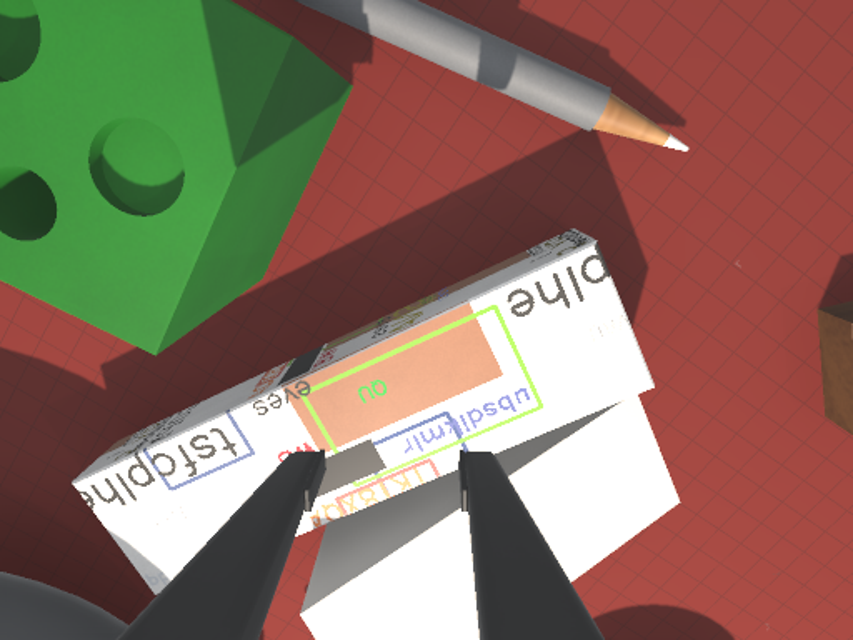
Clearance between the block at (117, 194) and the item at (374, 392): 2.9 cm
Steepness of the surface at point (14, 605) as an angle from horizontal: 77°
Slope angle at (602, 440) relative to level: 21°
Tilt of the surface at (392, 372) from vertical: 90°
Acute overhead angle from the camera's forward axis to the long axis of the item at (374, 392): 61°
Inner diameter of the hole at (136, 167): 1.8 cm
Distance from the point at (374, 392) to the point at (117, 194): 8.8 cm
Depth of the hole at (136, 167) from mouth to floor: 0.4 cm
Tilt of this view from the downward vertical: 16°
